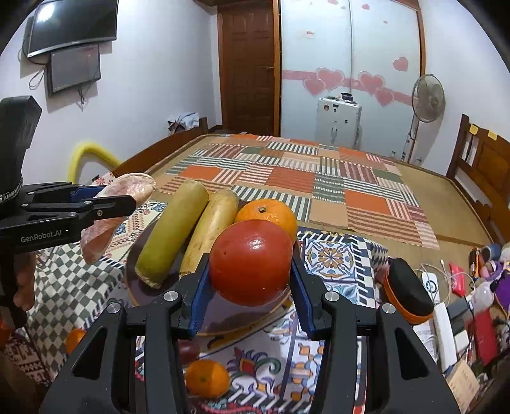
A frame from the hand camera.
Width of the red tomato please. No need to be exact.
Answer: About 42 millimeters.
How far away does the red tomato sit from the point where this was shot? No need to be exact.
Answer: 90 millimeters or so.
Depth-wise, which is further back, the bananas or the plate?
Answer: The bananas is more distant.
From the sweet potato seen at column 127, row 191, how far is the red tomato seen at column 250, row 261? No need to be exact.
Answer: ~141 millimeters
